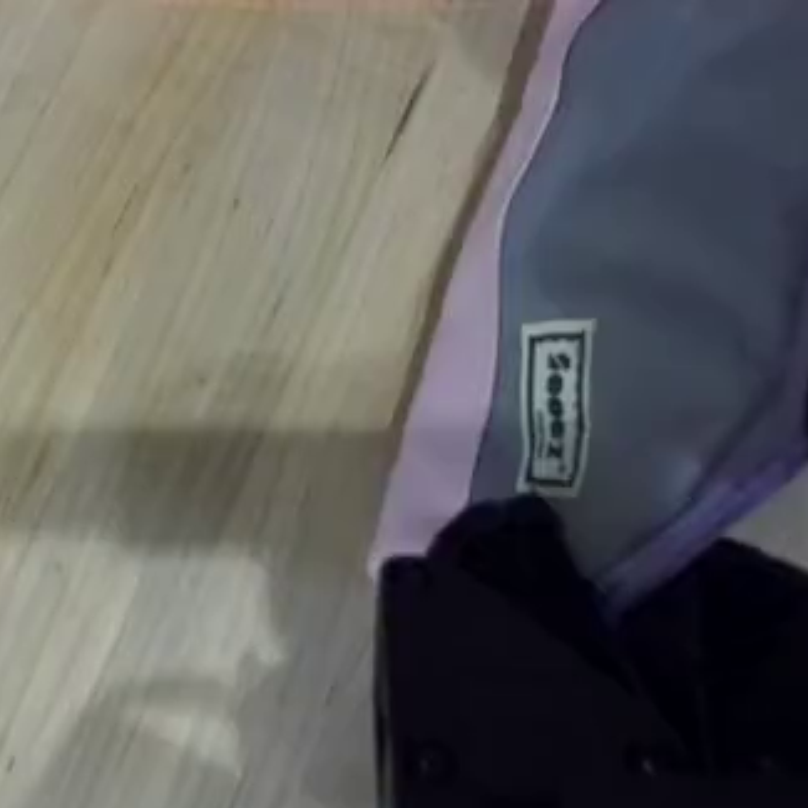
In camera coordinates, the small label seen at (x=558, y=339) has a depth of 7.4 in.
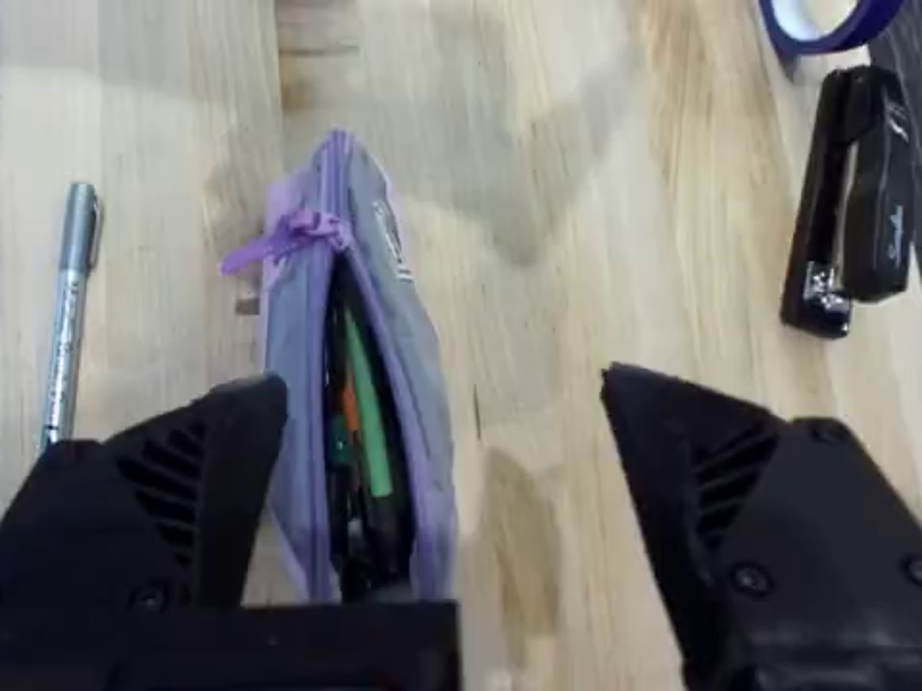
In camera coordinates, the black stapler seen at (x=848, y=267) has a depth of 15.7 in.
